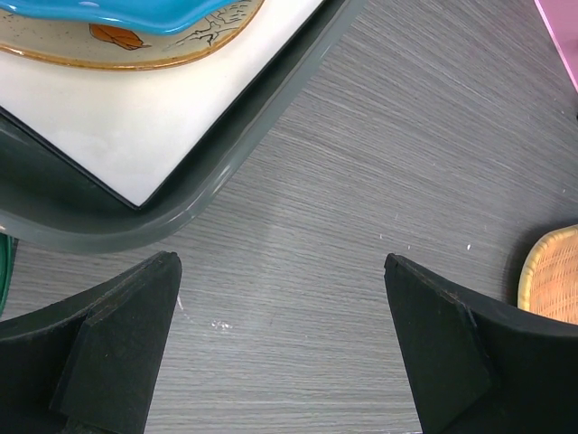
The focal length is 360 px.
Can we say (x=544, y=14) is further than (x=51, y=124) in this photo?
Yes

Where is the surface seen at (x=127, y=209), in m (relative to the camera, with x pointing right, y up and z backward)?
(-0.082, 0.005, -0.179)

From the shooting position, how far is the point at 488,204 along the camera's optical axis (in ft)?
1.166

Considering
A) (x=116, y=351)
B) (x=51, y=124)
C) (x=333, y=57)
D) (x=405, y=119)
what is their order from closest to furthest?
(x=116, y=351) < (x=51, y=124) < (x=333, y=57) < (x=405, y=119)

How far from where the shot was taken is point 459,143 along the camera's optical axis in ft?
1.078

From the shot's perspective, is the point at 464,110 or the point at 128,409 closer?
the point at 128,409

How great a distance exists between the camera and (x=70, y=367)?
0.074 metres

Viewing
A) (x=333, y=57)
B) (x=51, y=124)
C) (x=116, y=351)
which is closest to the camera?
(x=116, y=351)

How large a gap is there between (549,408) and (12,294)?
23.3 cm

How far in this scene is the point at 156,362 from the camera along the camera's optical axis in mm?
123

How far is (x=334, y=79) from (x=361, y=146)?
0.055 metres

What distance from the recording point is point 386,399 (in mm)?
319

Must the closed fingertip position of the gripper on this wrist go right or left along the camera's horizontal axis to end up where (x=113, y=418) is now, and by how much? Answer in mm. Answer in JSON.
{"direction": "left", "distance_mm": 43}

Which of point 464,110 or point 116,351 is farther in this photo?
point 464,110

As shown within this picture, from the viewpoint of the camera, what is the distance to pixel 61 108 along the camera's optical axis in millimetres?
161

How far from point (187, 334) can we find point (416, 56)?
283mm

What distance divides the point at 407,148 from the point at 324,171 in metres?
0.085

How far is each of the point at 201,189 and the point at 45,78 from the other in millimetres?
84

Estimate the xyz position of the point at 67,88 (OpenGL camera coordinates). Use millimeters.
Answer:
(-102, 60, -161)

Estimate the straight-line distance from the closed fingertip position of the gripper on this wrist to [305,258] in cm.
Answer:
12.0

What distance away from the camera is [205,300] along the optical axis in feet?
0.777

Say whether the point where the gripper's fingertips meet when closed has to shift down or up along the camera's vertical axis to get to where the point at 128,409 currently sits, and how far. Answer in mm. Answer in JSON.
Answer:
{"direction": "down", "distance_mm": 37}

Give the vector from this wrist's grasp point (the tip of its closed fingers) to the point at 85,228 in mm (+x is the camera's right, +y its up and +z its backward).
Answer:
(-87, 14, -5)

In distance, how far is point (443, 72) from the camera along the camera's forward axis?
12.28 inches

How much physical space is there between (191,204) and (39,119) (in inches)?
3.07

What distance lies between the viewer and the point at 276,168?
0.250 metres

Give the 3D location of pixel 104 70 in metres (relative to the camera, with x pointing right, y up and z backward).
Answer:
(-0.087, 0.069, -0.165)
